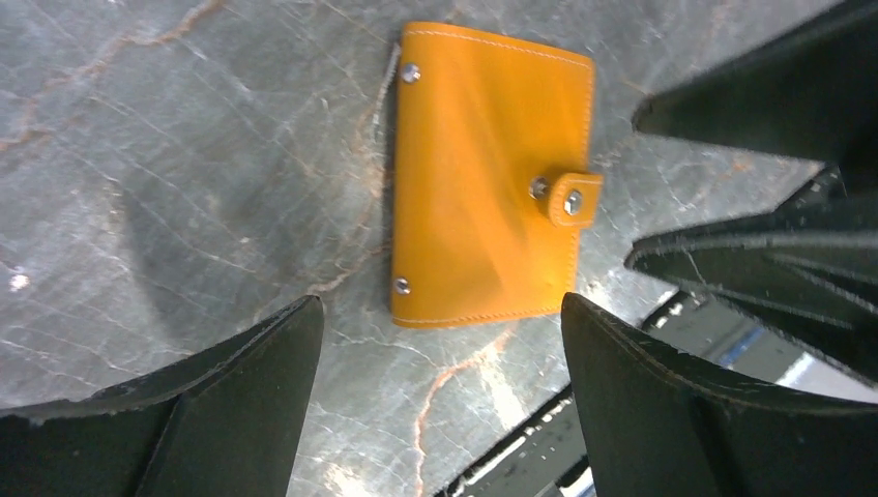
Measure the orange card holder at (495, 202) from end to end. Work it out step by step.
Physical size ≈ 10.4 cm
Endpoints: (493, 321), (503, 36)
Size in pixels = √((503 - 493)² + (321 - 36)²) = 285 px
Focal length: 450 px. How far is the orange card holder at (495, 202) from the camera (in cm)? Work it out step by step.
Depth = focal length · physical size / size in pixels = 450 · 10.4 / 285 = 16.4 cm
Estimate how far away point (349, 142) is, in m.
0.153
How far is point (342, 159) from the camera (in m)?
0.153
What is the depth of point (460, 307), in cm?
16.7
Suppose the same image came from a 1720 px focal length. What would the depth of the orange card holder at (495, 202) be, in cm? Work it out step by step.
Depth = focal length · physical size / size in pixels = 1720 · 10.4 / 285 = 62.8 cm
